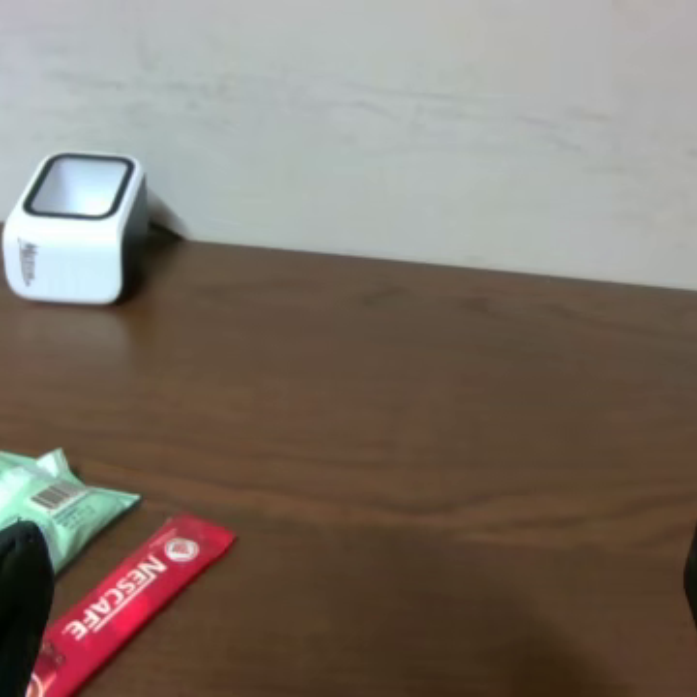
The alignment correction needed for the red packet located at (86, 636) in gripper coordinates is 10.8cm to the left and 13.5cm down.
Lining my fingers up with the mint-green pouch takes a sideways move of 16.2cm to the left.
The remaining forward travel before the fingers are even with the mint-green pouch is 16.4cm.
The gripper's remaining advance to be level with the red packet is 10.4cm.
